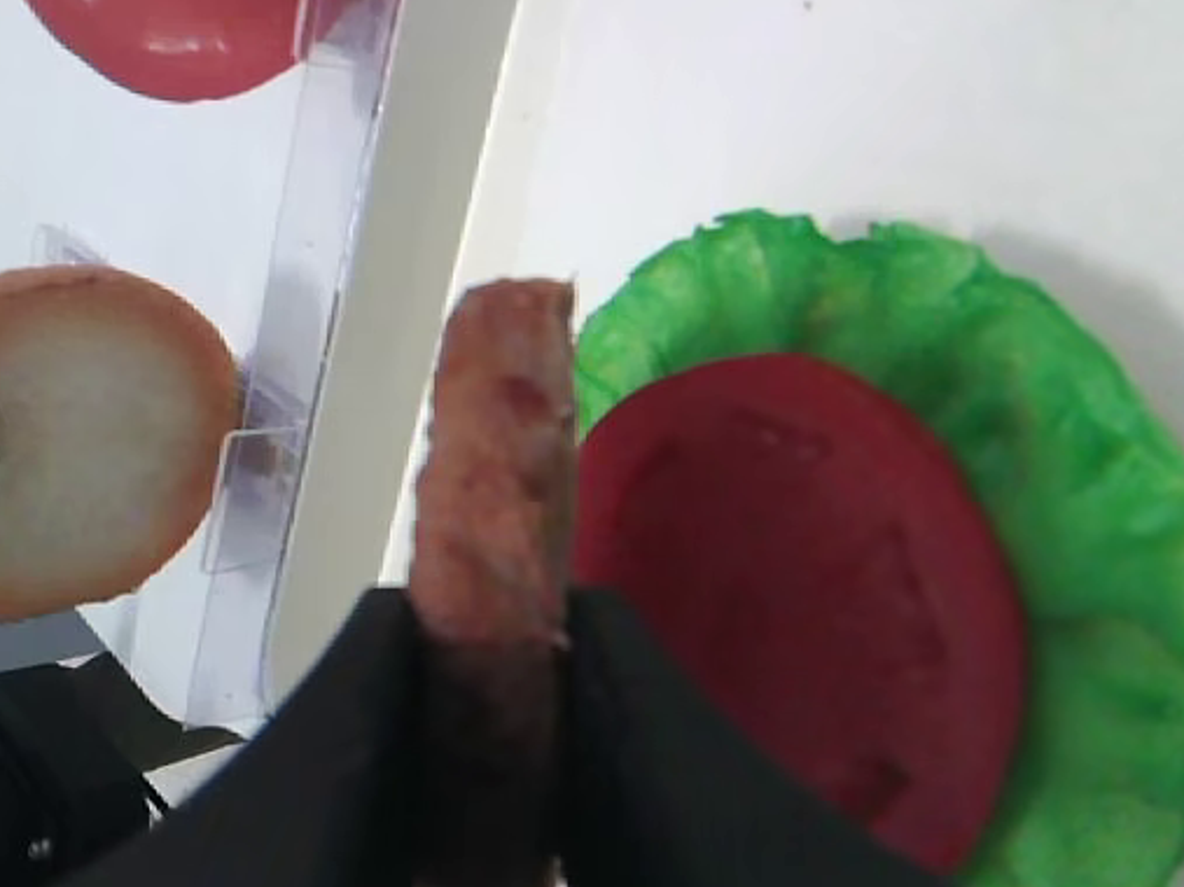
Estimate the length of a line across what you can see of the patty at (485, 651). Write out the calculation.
Real span ~ 1.2 cm
Opposite edges: (432, 649), (562, 654)
Span in pixels = sqrt((562 - 432)**2 + (654 - 649)**2) = 130 px
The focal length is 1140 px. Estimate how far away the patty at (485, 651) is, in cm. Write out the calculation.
Depth = focal length * real span / span in pixels = 1140 * 1.2 / 130 = 10.5 cm
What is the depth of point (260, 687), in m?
0.293
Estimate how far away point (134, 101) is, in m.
0.374
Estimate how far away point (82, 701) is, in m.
0.475
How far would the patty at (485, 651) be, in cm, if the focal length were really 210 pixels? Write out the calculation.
Depth = focal length * real span / span in pixels = 210 * 1.2 / 130 = 1.9 cm
